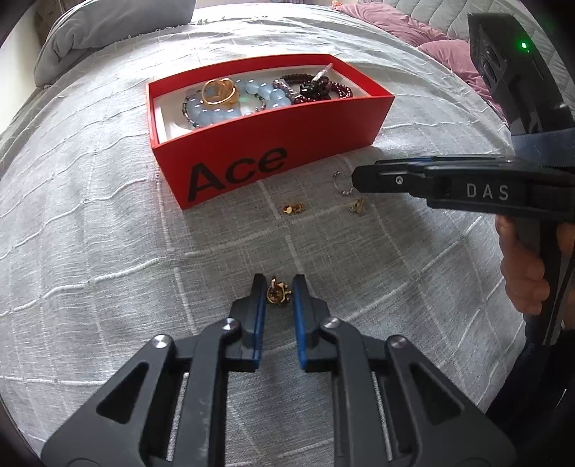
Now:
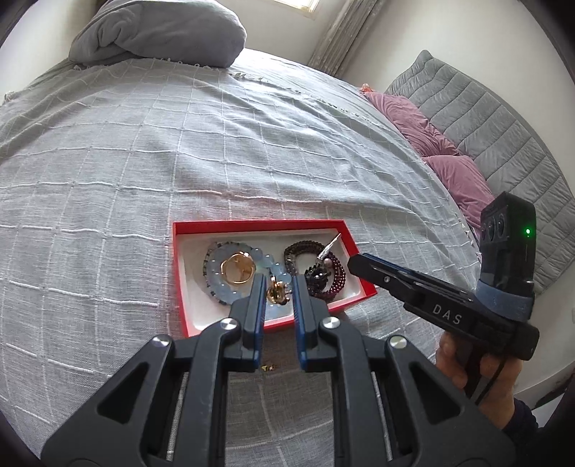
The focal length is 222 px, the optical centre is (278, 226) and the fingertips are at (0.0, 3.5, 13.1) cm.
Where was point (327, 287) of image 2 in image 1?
[332, 99]
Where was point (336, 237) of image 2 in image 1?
[327, 67]
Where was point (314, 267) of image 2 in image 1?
[310, 83]
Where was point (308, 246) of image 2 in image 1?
[299, 77]
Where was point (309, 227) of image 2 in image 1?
[297, 63]
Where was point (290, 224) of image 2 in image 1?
[274, 62]
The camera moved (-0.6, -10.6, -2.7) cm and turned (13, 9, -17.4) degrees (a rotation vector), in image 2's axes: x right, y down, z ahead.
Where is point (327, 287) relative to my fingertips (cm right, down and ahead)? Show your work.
In image 1: (332, 99)
Lens distortion: too large to triangulate
Depth ~ 20.2 cm
Right of the camera ~ 4.7 cm
Down from the camera ~ 5.8 cm
Offset = (right, down, depth) - fingertips = (4.7, 5.8, 20.2) - (0.0, 3.5, 13.1) = (4.7, 2.3, 7.1) cm
Is that point where the fingertips would close? no
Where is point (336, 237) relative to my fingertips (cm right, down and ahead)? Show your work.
In image 1: (327, 67)
Lens distortion: too large to triangulate
Depth ~ 23.1 cm
Right of the camera ~ 6.2 cm
Down from the camera ~ 1.2 cm
Offset = (right, down, depth) - fingertips = (6.2, 1.2, 23.1) - (0.0, 3.5, 13.1) = (6.2, -2.3, 10.0) cm
Is that point where the fingertips would close? no
